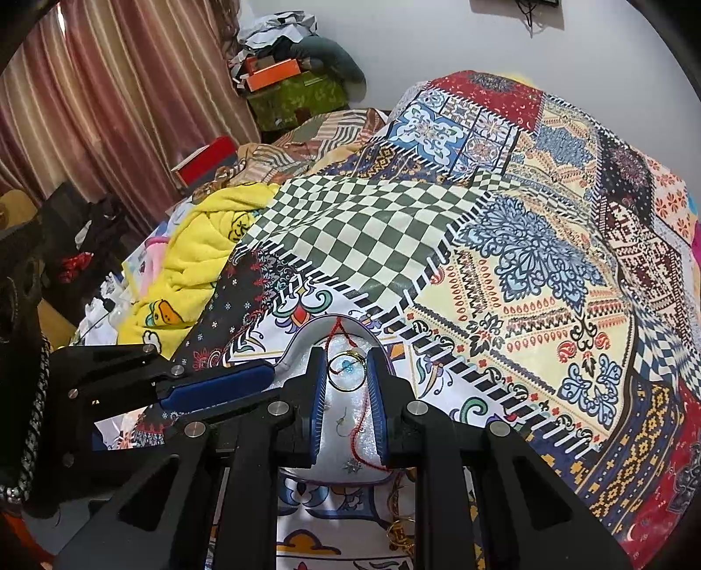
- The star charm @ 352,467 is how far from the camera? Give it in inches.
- 4.5 inches
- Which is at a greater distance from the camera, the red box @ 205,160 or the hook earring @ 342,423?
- the red box
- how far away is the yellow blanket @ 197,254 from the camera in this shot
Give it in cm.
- 39.6 centimeters
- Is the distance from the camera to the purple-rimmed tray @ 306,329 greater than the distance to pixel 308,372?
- yes
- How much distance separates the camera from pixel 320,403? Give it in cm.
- 8.6 centimeters
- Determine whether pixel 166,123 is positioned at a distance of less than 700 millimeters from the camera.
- no
